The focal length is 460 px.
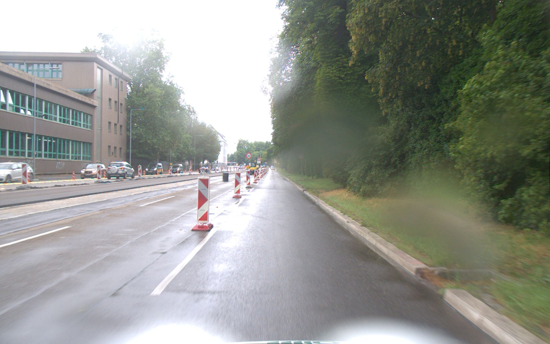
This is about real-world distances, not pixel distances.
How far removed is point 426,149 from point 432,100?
5.88 feet

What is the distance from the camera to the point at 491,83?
10588mm

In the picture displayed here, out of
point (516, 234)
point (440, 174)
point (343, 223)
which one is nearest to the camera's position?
point (516, 234)

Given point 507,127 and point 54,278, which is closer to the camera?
point 54,278

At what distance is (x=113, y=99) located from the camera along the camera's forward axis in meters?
75.9

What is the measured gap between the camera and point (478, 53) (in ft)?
51.2

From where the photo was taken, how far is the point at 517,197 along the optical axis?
9865 mm

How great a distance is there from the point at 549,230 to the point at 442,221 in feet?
9.93

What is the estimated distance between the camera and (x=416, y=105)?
19.0 meters

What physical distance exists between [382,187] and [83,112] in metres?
55.0

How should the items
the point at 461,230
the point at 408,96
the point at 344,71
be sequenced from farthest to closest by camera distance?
1. the point at 344,71
2. the point at 408,96
3. the point at 461,230

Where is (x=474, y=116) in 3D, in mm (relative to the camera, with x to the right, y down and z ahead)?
(4647, -1192, 11014)

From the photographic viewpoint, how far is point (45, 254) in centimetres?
725

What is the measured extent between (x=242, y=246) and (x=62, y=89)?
6843cm

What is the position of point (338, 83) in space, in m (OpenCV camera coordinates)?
(3.27, -4.54, 25.68)

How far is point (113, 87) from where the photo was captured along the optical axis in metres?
75.9

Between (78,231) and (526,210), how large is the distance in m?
9.49

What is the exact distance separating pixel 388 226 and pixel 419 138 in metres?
9.32

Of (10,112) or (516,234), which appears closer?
(516,234)

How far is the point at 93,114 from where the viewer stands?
67.7 meters

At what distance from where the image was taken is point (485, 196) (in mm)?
12782

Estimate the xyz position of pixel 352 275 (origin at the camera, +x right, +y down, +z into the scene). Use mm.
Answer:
(1002, 1397, 6387)

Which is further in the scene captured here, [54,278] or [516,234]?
[516,234]
